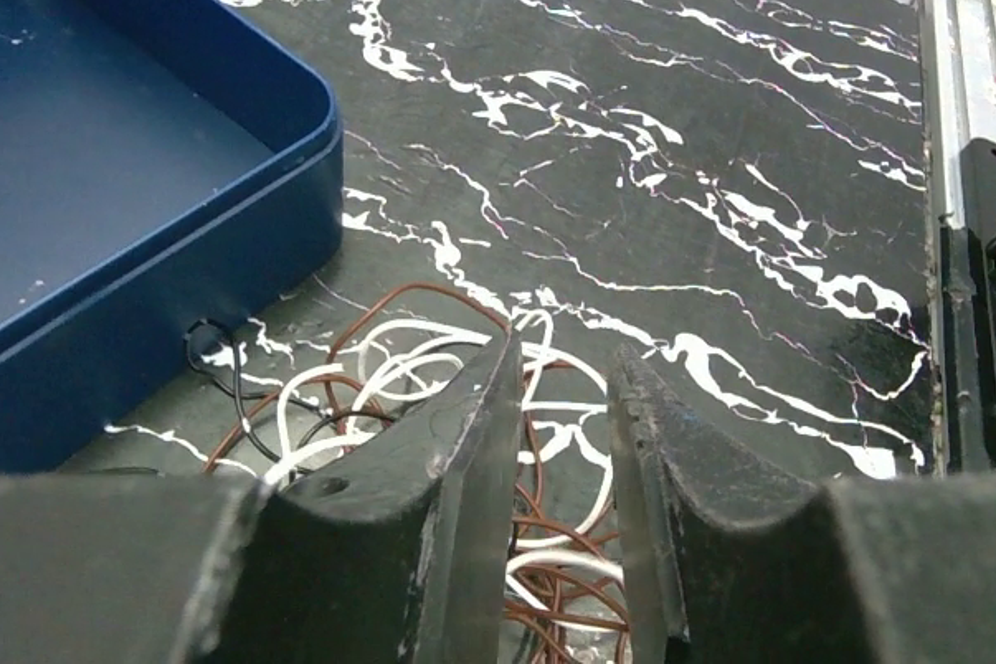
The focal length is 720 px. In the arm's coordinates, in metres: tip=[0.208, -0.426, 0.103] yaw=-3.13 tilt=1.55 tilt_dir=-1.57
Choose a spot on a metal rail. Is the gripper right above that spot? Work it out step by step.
Metal rail: pixel (948, 169)
Spot straight below the gripper: (489, 503)
Offset right in the image: about 0.230 m
Offset up in the image: about 0.198 m
Image right, in the arm's axes = (cos(yaw), sin(yaw)) = (cos(-3.13), sin(-3.13)) = (-1.000, -0.012)
Image up, in the arm's axes = (-sin(yaw), cos(yaw)) = (0.012, -1.000)
Move = offset right * image right + offset up * image up = 0.230 * (-1.000, -0.012) + 0.198 * (0.012, -1.000) = (-0.228, -0.201) m
Target = tip + move = (0.208, -0.426) + (-0.228, -0.201) = (-0.020, -0.627) m
Distance to move = sqrt((-0.228)^2 + (-0.201)^2) = 0.304 m
Lined up (within 0.02 m)? 0.304 >= 0.02, so no
